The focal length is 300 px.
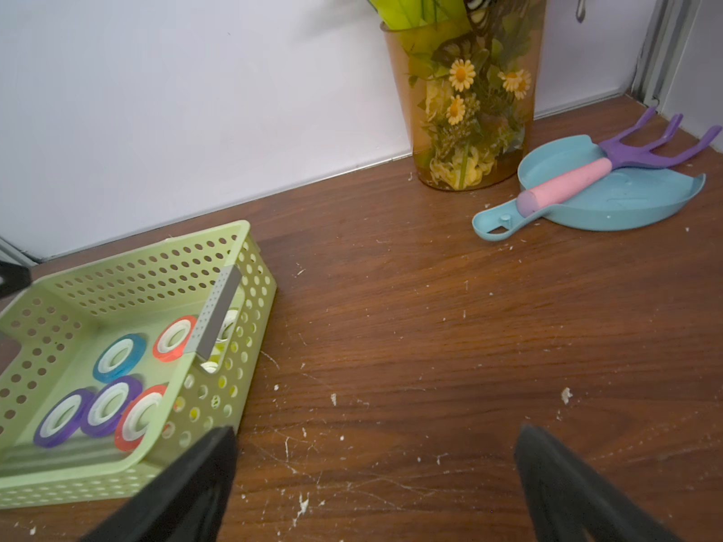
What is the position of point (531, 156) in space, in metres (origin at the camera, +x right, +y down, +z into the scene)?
(0.193, -0.121, 0.344)

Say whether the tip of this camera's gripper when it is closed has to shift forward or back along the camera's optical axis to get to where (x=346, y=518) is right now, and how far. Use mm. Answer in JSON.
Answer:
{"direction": "forward", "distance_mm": 98}

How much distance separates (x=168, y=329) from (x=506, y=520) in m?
0.367

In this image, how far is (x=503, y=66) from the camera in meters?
0.291

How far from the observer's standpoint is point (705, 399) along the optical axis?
177 mm

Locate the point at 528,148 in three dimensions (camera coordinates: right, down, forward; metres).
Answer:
(0.209, -0.143, 0.379)

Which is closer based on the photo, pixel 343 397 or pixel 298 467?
pixel 298 467

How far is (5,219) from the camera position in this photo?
59.2 centimetres

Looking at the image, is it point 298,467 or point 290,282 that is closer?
point 298,467

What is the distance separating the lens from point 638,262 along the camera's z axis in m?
0.249

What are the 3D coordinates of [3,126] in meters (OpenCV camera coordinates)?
(-0.557, -0.209, 0.479)

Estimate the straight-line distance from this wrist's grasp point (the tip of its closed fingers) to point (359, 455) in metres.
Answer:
0.139

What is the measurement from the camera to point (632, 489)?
16.2 cm

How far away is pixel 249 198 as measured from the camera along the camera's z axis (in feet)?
1.820

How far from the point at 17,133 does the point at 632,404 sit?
2.690 ft

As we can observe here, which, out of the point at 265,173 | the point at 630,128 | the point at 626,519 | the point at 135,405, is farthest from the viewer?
the point at 265,173

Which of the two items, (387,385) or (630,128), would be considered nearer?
(387,385)

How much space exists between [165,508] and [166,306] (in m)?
0.380

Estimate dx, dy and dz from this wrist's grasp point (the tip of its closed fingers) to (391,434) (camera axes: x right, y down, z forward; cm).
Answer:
(1.5, 5.8, 12.3)

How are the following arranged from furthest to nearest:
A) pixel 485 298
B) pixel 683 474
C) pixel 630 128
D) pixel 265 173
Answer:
pixel 265 173
pixel 630 128
pixel 485 298
pixel 683 474

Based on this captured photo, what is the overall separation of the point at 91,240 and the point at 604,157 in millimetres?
867

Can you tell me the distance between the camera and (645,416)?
0.593ft

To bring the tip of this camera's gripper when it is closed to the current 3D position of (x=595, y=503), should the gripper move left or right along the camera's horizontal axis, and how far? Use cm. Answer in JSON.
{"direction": "right", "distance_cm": 4.3}

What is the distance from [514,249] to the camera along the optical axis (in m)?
0.296

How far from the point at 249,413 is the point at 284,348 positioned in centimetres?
6.1

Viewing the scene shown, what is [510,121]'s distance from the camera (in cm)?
33.0

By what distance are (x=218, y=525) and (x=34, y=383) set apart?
16.39 inches
